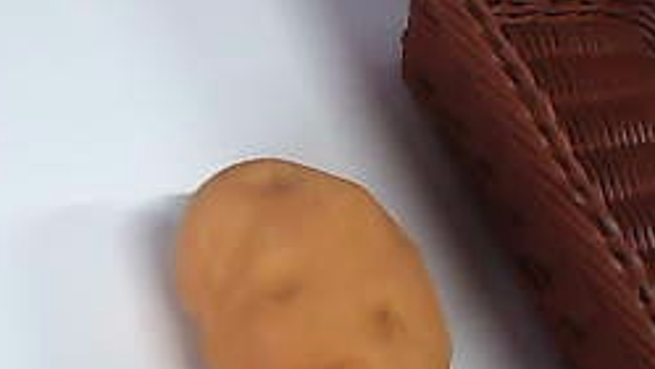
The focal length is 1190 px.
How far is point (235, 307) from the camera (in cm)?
31.0
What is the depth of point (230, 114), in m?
0.404
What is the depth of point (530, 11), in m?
0.464
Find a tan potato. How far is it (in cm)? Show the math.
Location: (306, 288)
Edge pixels: (203, 356), (425, 266)
Span in pixels = √((425 - 203)² + (356 - 266)²) = 240 px
Actual span ≈ 6.5 cm
Depth = focal length · actual span / span in pixels = 1190 · 6.5 / 240 = 32.2 cm
